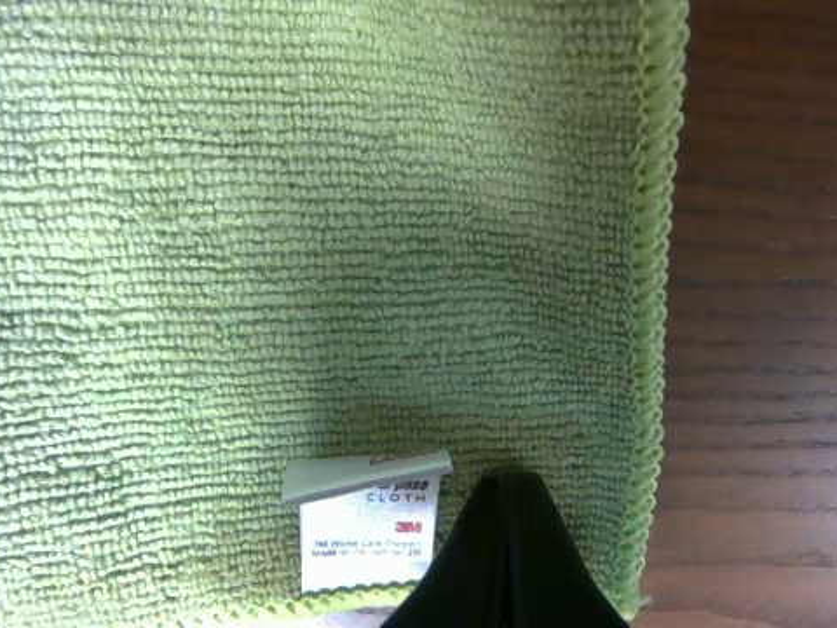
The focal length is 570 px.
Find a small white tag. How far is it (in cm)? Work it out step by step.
Pixel: (367, 529)
Edge pixels: (302, 541), (435, 526)
Apparent size = sqrt((435 - 302)**2 + (541 - 526)**2) = 134 px
Real size ~ 2.1 cm
Distance = focal length * real size / apparent size = 570 * 2.1 / 134 = 8.9 cm
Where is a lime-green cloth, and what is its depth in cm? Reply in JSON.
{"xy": [309, 215], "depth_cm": 7.8}
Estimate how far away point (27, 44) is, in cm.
7.0
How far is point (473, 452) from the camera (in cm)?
9.0
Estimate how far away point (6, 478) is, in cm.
8.0
